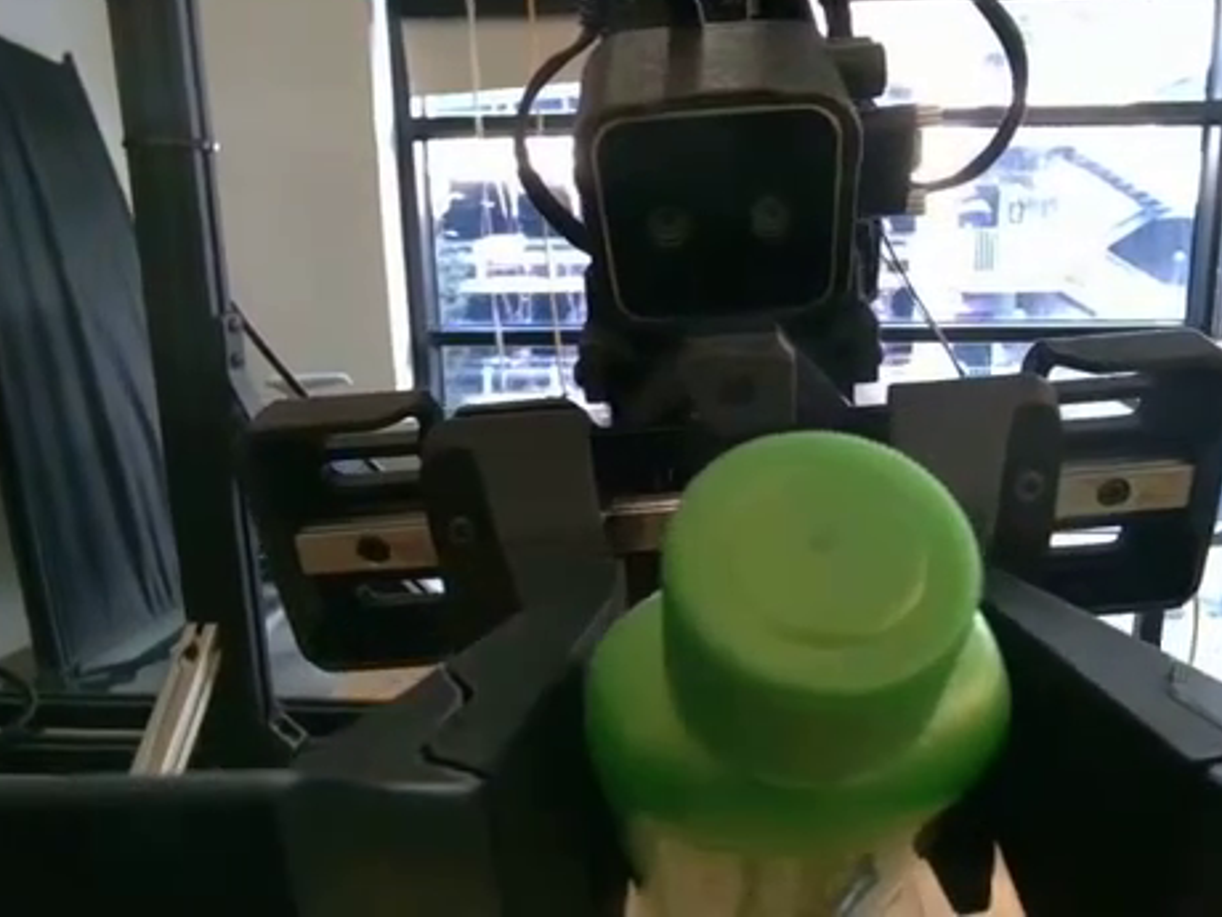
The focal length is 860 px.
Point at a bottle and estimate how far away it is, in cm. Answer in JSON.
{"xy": [795, 681], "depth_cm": 5.9}
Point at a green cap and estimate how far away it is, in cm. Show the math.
Position in the image: (819, 543)
Opposite edges: (823, 434), (823, 782)
Span in the image = 782 − 434 = 348 px
True span ≈ 2.7 cm
Depth = focal length × true span ÷ span in the image = 860 × 2.7 ÷ 348 = 6.7 cm
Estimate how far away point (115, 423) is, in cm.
244.6
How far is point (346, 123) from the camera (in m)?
3.007
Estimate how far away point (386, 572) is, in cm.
16.5
